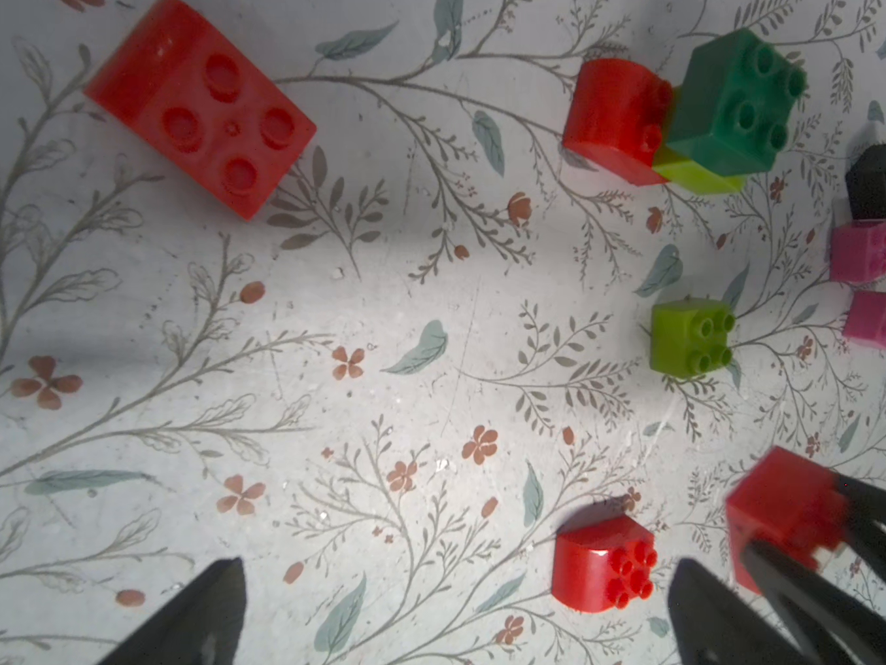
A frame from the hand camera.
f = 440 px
> Need depth of the rounded red brick at (x=603, y=566) from the camera.
Options: 3.2 centimetres | 11.2 centimetres | 6.0 centimetres | 21.0 centimetres
21.0 centimetres
> How long is the rounded red brick at (x=603, y=566) in actual size?
Options: 2.6 centimetres | 11.0 centimetres | 5.3 centimetres | 1.2 centimetres
5.3 centimetres
> Could you tell me how far apart the dark green brick at (x=735, y=103) and the rounded red brick at (x=603, y=566) really are?
Options: 18.7 centimetres | 31.4 centimetres | 88.5 centimetres | 52.7 centimetres
18.7 centimetres
> What distance is the dark green brick at (x=735, y=103) from the camera at?
Options: 13.8 centimetres | 6.9 centimetres
13.8 centimetres
